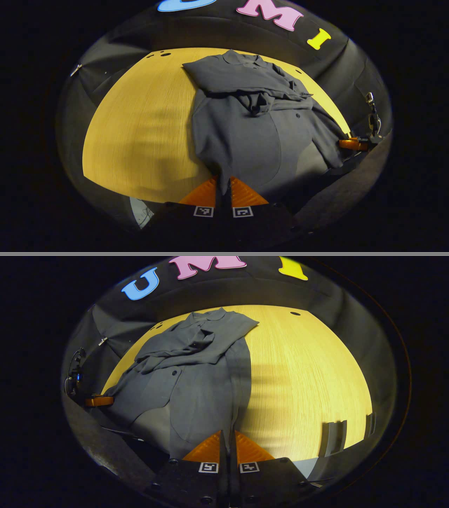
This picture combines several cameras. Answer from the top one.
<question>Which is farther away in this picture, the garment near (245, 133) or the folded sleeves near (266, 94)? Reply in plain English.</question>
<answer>The folded sleeves is the more distant one.</answer>
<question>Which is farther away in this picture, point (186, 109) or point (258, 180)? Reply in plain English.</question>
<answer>Point (186, 109) is the more distant one.</answer>
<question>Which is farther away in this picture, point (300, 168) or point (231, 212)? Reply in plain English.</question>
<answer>Point (300, 168) is the more distant one.</answer>
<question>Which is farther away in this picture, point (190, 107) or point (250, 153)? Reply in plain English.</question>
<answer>Point (190, 107) is the more distant one.</answer>
